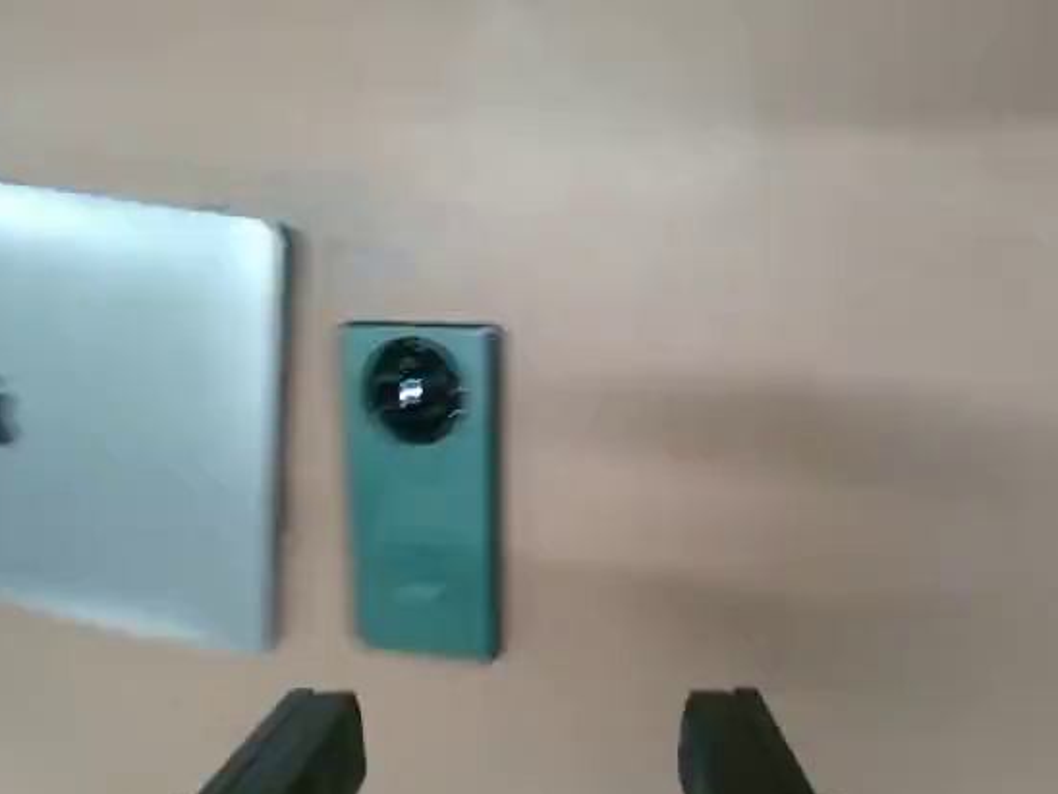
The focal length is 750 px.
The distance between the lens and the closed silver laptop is 14 inches.
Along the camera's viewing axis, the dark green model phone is 13 inches out.
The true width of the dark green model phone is 3 inches.
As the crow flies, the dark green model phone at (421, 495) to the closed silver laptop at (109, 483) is 6 inches.
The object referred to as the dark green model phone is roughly 6 inches long.
